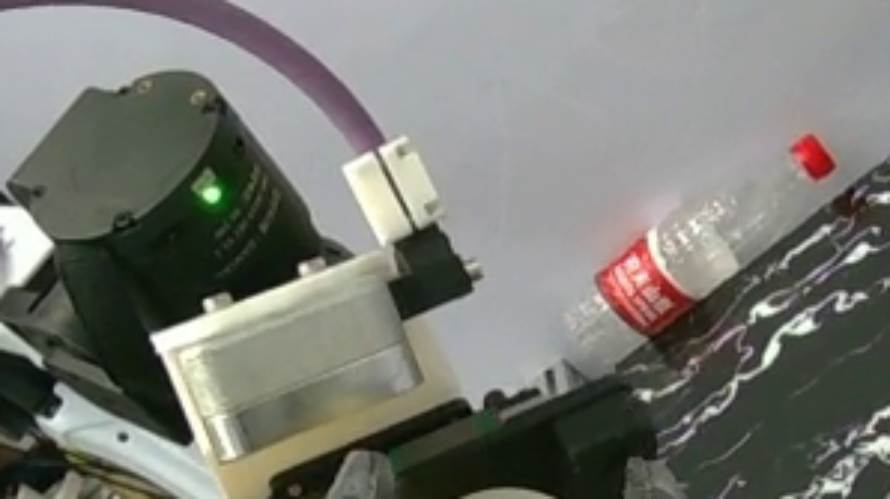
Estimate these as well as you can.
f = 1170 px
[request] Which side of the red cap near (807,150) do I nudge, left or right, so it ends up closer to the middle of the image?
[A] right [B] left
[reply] A
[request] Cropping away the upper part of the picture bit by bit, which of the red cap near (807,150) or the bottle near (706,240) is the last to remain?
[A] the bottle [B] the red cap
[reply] A
